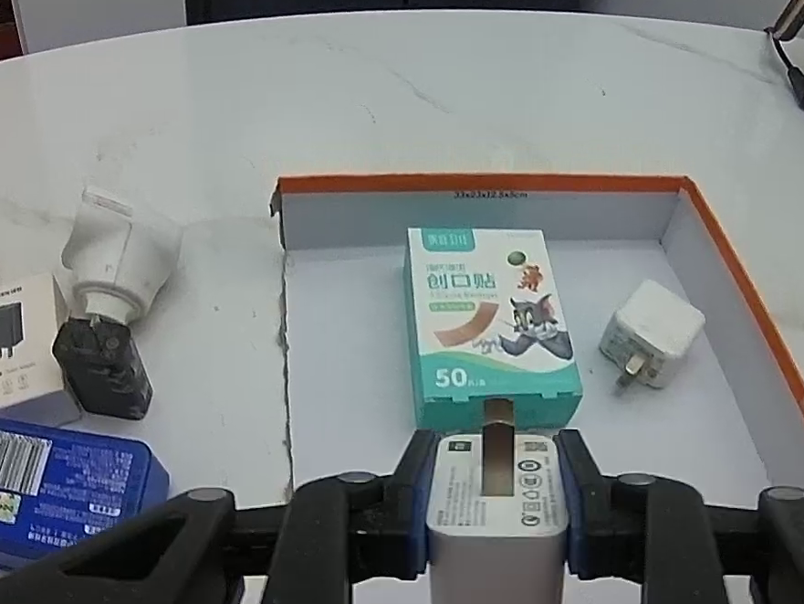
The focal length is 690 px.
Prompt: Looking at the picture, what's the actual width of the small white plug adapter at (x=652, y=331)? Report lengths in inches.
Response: Roughly 1.6 in

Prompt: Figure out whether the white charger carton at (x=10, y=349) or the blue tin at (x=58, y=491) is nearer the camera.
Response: The blue tin

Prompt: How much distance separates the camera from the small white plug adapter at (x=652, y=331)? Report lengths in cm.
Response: Roughly 32.9 cm

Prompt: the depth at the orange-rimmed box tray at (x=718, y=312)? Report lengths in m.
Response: Roughly 0.359 m

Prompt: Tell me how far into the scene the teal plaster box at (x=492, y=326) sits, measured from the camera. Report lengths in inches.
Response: Roughly 12.1 in

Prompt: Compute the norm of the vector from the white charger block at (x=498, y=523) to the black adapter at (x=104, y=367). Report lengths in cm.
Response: Roughly 21.3 cm

